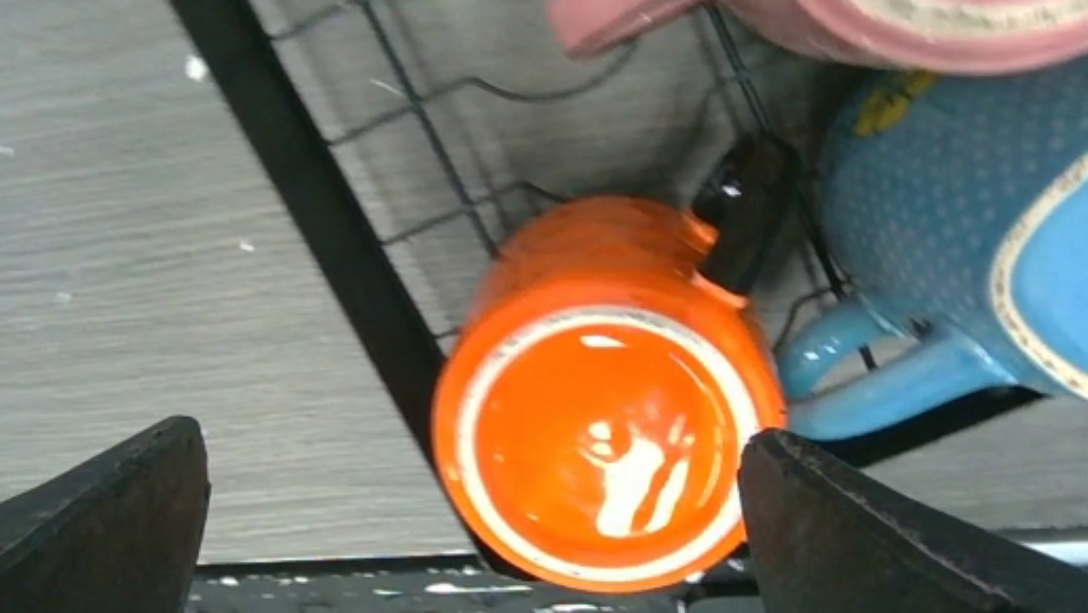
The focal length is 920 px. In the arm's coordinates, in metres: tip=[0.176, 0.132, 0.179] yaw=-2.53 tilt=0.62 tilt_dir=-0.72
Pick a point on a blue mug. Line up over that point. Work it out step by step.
Blue mug: at (1070, 233)
Where the gripper would land: (518, 348)
Offset right in the picture ≈ 0.103 m
Offset up in the picture ≈ 0.032 m
Picture right, in the arm's axes = (cos(yaw), sin(yaw)) = (cos(-2.53), sin(-2.53)) = (-0.819, -0.574)
Picture up, in the arm's axes = (-sin(yaw), cos(yaw)) = (0.574, -0.819)
Move = offset right × picture right + offset up × picture up = 0.103 × (-0.819, -0.574) + 0.032 × (0.574, -0.819) = (-0.066, -0.085) m
New position = tip + move = (0.176, 0.132) + (-0.066, -0.085) = (0.110, 0.047) m
Distance to move = √((-0.066)² + (-0.085)²) = 0.108 m
Already lined up (within 0.02 m)? 0.108 ≥ 0.02, so no
